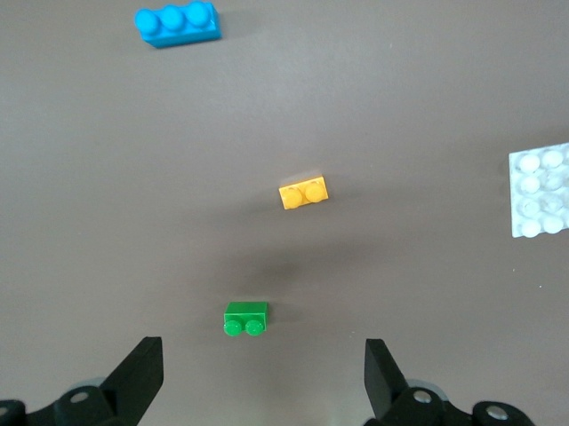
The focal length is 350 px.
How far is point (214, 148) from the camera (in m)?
0.492
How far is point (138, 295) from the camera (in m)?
0.550
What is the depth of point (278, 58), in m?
0.462
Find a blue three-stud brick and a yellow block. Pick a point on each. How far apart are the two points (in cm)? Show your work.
Blue three-stud brick: at (172, 26), depth ~ 41.1 cm
Yellow block: at (308, 191), depth ~ 45.7 cm
Difference across the image ~ 25.7 cm
Depth difference = 45.7 - 41.1 = 4.6 cm
Total distance = sqrt(difference across the image**2 + depth difference**2) = sqrt(25.7**2 + 4.6**2) = 26.1 cm
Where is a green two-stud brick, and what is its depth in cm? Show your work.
Position in the image: (244, 315)
Edges: (224, 319), (268, 319)
Size in the image = 268 - 224 = 44 px
Actual size ~ 6.5 cm
Depth = focal length * actual size / size in the image = 350 * 6.5 / 44 = 51.7 cm
